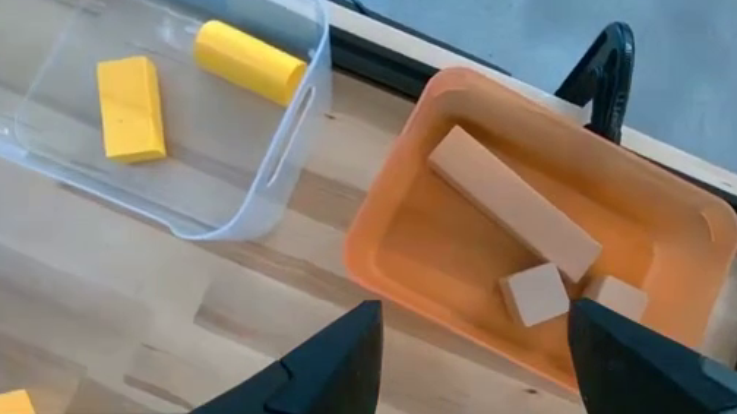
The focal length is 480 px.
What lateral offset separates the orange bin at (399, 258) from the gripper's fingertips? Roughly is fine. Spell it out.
Three centimetres left
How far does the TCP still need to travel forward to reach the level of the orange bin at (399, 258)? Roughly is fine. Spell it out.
Eighteen centimetres
